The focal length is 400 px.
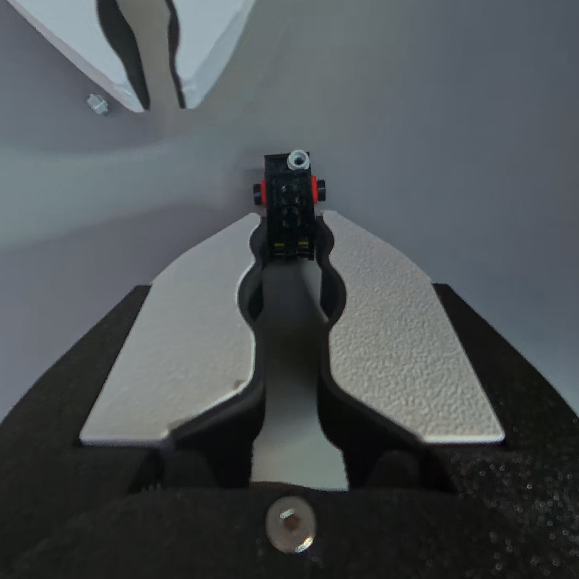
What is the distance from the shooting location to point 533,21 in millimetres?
161

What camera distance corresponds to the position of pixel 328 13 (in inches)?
6.26

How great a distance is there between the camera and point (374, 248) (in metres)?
0.11

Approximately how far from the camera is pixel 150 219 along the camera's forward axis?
0.15m

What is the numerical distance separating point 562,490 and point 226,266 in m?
0.07

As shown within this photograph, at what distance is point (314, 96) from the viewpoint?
15.5 centimetres

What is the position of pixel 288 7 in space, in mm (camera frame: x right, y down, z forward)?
(0, -120, 159)

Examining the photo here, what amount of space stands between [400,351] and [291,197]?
0.246ft

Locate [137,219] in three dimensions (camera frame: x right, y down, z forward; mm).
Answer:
(-56, -27, 147)

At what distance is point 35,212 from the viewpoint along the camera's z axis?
146 mm

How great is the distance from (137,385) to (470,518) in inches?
2.12

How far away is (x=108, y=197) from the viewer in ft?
0.48

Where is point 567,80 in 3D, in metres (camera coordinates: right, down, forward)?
(0.116, -0.088, 0.159)

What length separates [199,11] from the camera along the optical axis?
0.09 m

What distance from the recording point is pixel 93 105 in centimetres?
14.9
